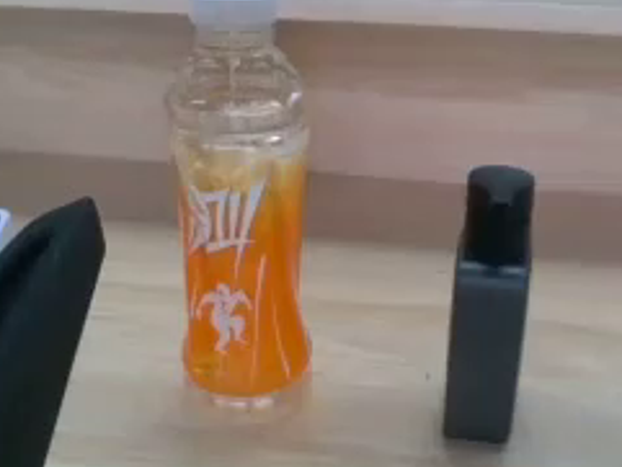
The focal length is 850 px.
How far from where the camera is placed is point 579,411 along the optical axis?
0.47m

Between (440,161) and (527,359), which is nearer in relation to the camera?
(527,359)

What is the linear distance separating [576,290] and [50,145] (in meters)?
0.51

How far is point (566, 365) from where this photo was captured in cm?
50.1

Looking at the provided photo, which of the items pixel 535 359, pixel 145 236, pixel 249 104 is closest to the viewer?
pixel 249 104

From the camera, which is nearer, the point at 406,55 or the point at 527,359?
the point at 527,359

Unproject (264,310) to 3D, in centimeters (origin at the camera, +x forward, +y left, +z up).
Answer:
(42.1, 2.2, -3.9)

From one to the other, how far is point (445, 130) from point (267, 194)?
1.158 feet

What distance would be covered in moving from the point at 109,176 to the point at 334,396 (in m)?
0.37

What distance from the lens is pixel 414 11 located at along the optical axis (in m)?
0.59

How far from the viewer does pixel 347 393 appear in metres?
0.49

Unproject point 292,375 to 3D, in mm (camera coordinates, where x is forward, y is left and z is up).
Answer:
(445, 9, -75)

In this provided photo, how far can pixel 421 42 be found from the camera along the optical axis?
678 millimetres

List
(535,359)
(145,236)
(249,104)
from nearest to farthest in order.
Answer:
1. (249,104)
2. (535,359)
3. (145,236)

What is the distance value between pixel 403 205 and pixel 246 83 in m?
0.34

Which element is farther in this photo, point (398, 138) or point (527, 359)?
point (398, 138)

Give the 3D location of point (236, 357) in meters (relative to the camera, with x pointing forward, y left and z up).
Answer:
(0.428, 0.037, -0.063)

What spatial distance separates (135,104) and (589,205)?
41.2 centimetres

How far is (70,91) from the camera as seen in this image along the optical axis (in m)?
0.79

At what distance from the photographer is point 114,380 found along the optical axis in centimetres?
50.0

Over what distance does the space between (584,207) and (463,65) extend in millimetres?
154

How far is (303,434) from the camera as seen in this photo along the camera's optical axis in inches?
17.98

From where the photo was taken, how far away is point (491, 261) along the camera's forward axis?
0.37 meters
